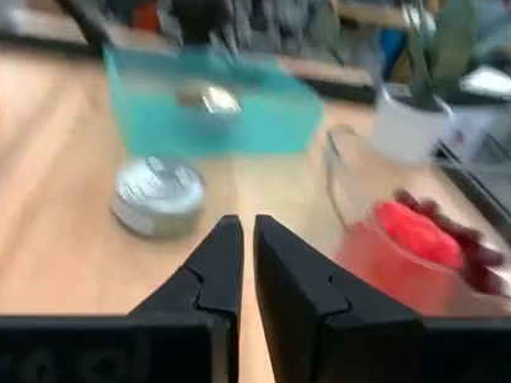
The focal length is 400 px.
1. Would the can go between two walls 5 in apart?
Yes
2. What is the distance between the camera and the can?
13.8 in
